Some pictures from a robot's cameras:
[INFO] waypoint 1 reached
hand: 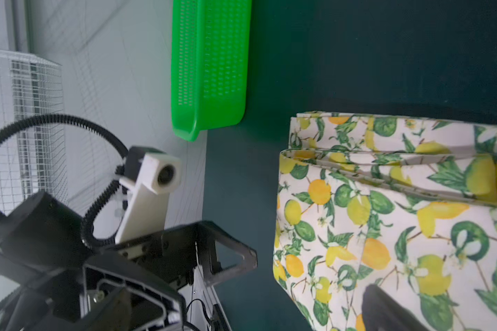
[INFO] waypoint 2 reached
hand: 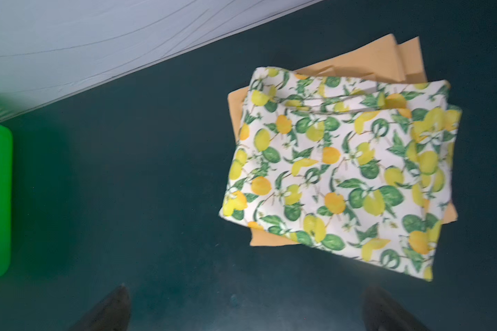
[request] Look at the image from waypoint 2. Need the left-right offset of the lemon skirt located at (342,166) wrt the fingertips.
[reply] right by 118 mm
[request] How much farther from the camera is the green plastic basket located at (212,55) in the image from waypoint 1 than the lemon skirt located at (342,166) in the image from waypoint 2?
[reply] 80 mm
